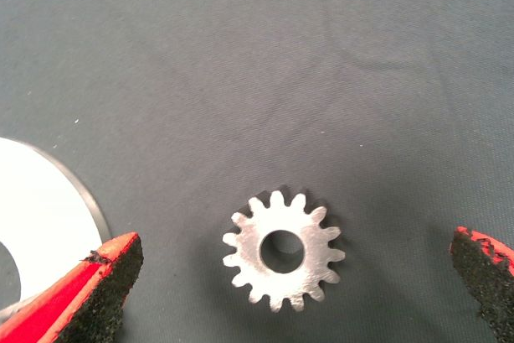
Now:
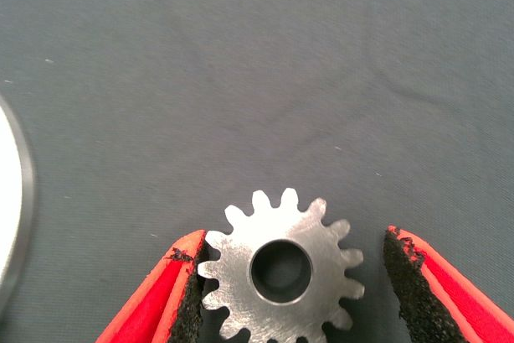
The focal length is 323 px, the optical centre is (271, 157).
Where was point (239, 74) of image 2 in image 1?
[226, 90]
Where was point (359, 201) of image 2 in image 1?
[350, 171]
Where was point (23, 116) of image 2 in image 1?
[76, 170]
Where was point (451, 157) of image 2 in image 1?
[423, 114]
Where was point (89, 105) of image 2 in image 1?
[120, 148]
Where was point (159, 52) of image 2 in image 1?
[157, 89]
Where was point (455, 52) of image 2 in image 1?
[412, 12]
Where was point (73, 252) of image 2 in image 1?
[148, 259]
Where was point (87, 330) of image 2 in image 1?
[177, 307]
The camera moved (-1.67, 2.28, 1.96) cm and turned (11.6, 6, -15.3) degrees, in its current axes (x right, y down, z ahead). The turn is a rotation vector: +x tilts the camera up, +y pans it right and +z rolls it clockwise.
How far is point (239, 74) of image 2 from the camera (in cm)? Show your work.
Match in image 1: (226, 90)
Lens distortion: small
Without the rotation = (226, 90) rotated by (-11.6, -6, 15.3) degrees = (203, 141)
Shift in y = 141 - 74 = 67 px
Pixels from centre = 141 - 157 = -16 px
Depth = (focal length * move down - pixels from centre * move ahead) / shift = (323 * 2.28 - (-16) * 1.96) / 67 = (736.44 - (-31.36)) / 67 = 767.8 / 67 = 11.5 cm
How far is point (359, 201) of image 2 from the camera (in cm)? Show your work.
Match in image 1: (350, 171)
Lens distortion: small
Without the rotation = (350, 171) rotated by (-11.6, -6, 15.3) degrees = (302, 253)
Shift in x = 302 - 359 = -57 px
Pixels from centre = 302 - 271 = 31 px
Depth = (focal length * move right - pixels from centre * move ahead) / shift = (323 * (-1.67) - 31 * 1.96) / (-57) = (-539.41 - 60.76) / (-57) = -600.17 / (-57) = 10.5 cm
